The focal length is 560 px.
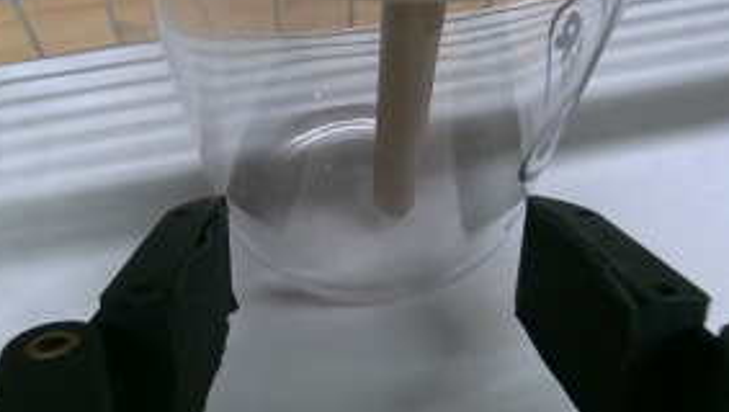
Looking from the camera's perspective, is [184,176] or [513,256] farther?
[184,176]

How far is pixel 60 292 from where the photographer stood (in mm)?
124

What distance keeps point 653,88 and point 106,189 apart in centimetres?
15.3

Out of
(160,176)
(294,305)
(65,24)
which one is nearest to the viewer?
(294,305)

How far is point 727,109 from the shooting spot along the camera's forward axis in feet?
0.527

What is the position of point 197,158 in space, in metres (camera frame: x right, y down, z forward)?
(-0.045, -0.013, 0.145)

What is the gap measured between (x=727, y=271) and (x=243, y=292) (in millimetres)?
109

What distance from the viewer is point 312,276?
0.115m

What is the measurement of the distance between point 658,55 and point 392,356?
0.123 m

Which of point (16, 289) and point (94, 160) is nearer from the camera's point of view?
point (16, 289)

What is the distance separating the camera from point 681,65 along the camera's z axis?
0.170m

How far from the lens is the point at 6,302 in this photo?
12.2 centimetres

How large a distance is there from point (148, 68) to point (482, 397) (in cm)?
12.9

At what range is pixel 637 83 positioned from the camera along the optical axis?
6.50 inches

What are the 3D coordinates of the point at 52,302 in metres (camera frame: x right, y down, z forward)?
(-0.071, 0.022, 0.122)

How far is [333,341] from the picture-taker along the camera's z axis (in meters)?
0.120

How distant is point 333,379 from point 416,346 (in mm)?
19

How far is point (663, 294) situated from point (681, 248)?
7.8 centimetres

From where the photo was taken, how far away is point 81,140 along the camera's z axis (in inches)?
5.84

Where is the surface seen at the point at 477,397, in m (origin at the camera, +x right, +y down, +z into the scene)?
(0.023, 0.039, 0.115)

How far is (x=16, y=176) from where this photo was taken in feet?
0.465

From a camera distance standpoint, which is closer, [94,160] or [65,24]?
[94,160]

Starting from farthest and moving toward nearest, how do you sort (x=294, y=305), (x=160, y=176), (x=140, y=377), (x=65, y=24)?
(x=65, y=24) > (x=160, y=176) > (x=294, y=305) > (x=140, y=377)
